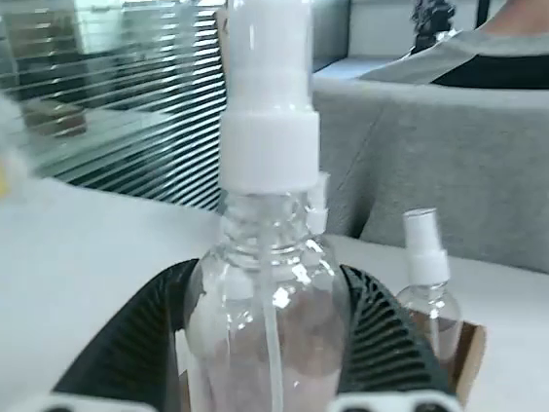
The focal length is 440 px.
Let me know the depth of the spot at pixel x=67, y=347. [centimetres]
about 41.2 centimetres
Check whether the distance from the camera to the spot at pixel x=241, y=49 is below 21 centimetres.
yes
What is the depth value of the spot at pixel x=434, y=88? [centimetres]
about 46.8 centimetres
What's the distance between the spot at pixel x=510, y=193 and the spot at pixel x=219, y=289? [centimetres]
about 44.7 centimetres
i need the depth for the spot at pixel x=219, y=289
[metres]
about 0.108 metres
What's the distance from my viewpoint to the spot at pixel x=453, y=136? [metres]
about 0.471 metres
